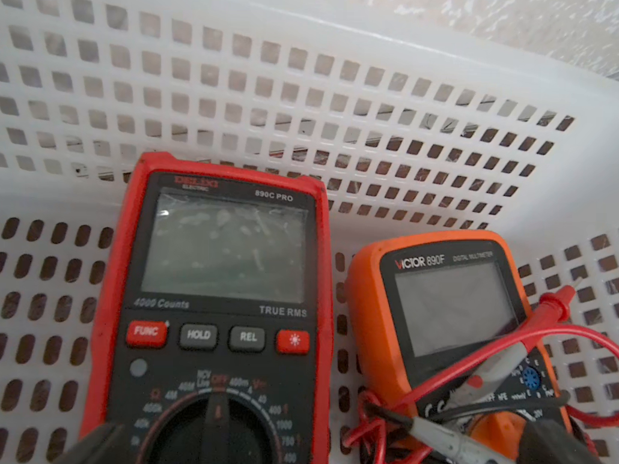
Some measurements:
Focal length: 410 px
1. Hit the red multimeter @ column 213, row 343 from its left side, as seen in the image: would it move toward the picture's middle?
yes
2. To switch this shot from landscape to portrait, suppose you rotate it a quarter turn to the right, clockwise. Would the orange meter @ column 437, row 298 then sit above or below the red multimeter @ column 213, row 343?
below
3. Which side should I shove the orange meter @ column 437, row 298 from, left or right, so it slides out of the frame across the more distant side edge?
right
